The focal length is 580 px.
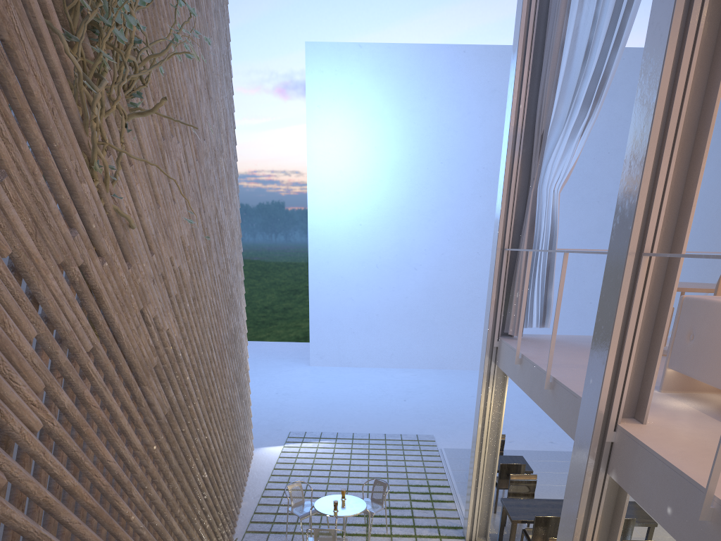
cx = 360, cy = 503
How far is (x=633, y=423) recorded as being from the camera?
5.91 ft

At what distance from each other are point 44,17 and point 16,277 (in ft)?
1.89

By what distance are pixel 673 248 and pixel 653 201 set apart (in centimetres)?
16

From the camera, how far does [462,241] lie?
8952 mm

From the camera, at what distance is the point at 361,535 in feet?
13.5

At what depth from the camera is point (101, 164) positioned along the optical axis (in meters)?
1.52

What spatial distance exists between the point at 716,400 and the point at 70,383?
2111mm

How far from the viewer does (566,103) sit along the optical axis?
3.00 metres

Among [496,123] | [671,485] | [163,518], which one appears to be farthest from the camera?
[496,123]

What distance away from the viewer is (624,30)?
9.58 ft

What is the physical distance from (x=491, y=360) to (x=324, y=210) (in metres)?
6.50

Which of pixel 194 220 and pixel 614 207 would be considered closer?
pixel 194 220

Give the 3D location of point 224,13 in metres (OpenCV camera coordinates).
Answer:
(-0.95, -3.45, 4.08)

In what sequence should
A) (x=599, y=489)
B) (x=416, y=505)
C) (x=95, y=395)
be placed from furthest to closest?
(x=416, y=505) > (x=599, y=489) > (x=95, y=395)

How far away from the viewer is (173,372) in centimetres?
238

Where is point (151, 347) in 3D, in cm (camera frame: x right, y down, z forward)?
(-72, -53, 198)

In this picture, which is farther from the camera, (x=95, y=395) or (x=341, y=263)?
(x=341, y=263)

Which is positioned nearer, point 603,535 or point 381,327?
point 603,535

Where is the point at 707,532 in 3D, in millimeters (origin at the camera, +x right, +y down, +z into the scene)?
(783, 66, 1306)

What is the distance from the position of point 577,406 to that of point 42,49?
184 cm

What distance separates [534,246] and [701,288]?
1.00 metres

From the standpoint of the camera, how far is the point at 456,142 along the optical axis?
331 inches

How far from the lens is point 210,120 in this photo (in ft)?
10.9
